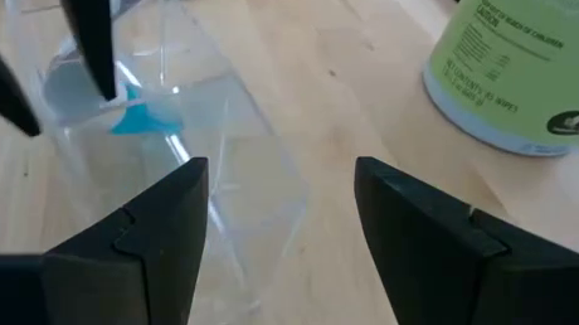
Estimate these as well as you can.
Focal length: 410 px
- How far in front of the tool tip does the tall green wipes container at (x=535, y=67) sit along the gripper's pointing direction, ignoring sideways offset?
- roughly 10.7 cm
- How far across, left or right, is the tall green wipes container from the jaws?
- 14.2 cm right
